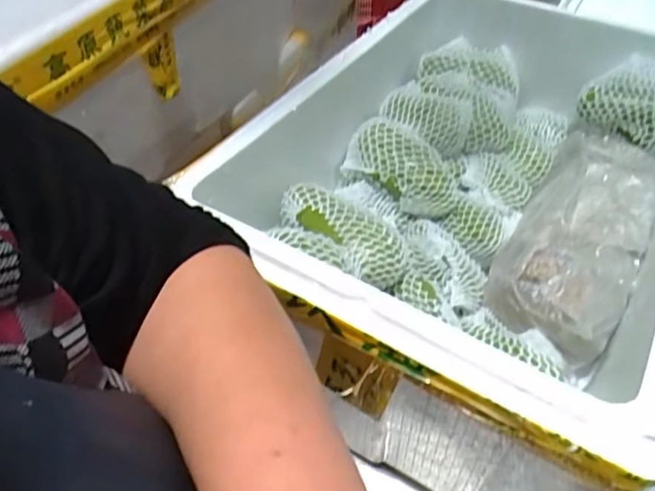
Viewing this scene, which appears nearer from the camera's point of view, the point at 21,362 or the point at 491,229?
the point at 21,362

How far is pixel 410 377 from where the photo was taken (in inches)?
13.90

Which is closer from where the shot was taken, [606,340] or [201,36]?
[606,340]

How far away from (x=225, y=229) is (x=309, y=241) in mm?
134

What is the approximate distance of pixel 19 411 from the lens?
0.179 meters

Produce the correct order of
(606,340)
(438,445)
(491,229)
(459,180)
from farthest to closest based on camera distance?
(459,180) → (491,229) → (606,340) → (438,445)

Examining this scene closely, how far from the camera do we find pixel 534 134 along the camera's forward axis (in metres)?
0.707

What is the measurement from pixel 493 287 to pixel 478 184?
0.523 ft

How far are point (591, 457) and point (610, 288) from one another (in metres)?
0.214

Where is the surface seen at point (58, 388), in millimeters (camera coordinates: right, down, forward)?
(-93, 50, 198)

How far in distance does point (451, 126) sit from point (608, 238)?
0.694 feet

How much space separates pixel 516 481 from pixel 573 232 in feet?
0.842

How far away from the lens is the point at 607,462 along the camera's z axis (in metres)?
0.298

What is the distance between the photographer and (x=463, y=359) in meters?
0.333

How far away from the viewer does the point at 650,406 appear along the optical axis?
1.017ft

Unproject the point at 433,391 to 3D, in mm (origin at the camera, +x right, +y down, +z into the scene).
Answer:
(67, 91, 349)

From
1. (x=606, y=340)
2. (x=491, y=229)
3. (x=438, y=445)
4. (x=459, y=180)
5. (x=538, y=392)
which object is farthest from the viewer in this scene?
(x=459, y=180)

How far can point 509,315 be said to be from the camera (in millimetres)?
501

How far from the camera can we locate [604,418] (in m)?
0.308

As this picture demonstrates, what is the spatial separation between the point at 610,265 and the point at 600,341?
2.77 inches

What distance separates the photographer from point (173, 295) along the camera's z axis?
269mm

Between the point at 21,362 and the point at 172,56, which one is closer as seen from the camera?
the point at 21,362

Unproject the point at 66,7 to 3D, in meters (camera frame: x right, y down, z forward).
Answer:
(-0.229, -0.210, 0.495)
